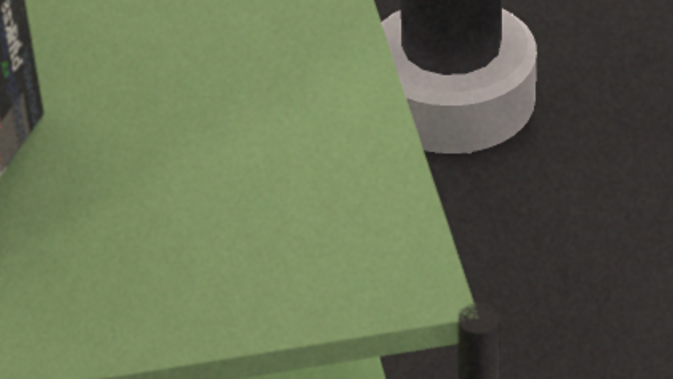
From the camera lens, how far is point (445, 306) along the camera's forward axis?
0.478m

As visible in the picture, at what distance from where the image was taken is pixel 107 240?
497mm

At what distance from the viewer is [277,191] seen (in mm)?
507

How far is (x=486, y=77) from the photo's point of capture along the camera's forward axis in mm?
935

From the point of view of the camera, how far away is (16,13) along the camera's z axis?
19.81 inches

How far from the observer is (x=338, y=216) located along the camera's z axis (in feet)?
1.640
